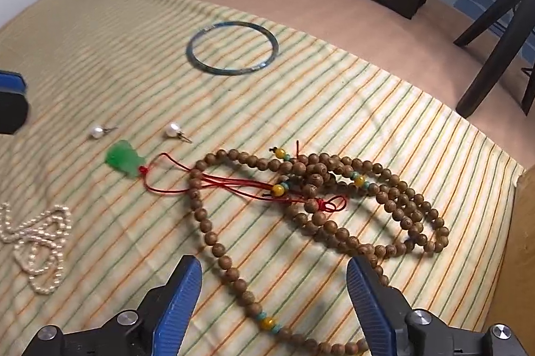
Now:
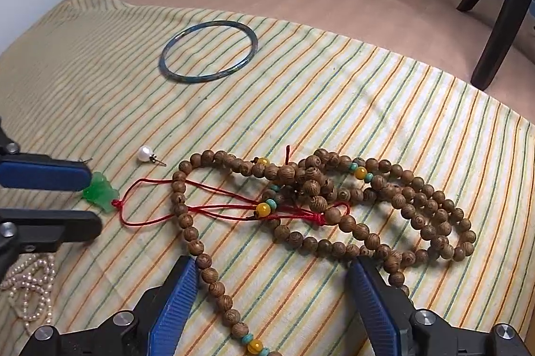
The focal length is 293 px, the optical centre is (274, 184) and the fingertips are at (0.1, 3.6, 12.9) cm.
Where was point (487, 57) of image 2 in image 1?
[474, 89]
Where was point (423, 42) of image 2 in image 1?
[420, 69]
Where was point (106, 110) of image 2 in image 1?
[132, 86]
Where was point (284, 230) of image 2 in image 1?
[293, 210]
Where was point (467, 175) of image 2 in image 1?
[443, 184]
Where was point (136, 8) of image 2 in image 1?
out of view
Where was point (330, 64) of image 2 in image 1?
[340, 77]
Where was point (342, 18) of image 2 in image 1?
[353, 37]
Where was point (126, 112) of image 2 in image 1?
[153, 90]
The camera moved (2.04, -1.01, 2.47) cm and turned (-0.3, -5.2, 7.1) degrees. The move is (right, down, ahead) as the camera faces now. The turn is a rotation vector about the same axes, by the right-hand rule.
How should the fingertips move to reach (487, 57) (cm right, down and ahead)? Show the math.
Match in image 1: (474, 89)
Lens distortion: too large to triangulate
Estimated depth ≈ 15.7 cm
Right of the camera ≈ 15.6 cm
Down from the camera ≈ -9.4 cm
From the fingertips = (right, down, depth) − fingertips = (15.6, -9.4, 15.7) − (0.1, 3.6, 12.9) = (15.5, -13.0, 2.8) cm
Between the fingers? no
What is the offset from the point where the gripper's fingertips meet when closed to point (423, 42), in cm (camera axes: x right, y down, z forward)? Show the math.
Match in image 1: (420, 69)
Lens distortion: too large to triangulate
Estimated depth ≈ 18.5 cm
Right of the camera ≈ 11.5 cm
Down from the camera ≈ -11.0 cm
From the fingertips = (right, down, depth) − fingertips = (11.5, -11.0, 18.5) − (0.1, 3.6, 12.9) = (11.4, -14.6, 5.6) cm
Between the fingers? no
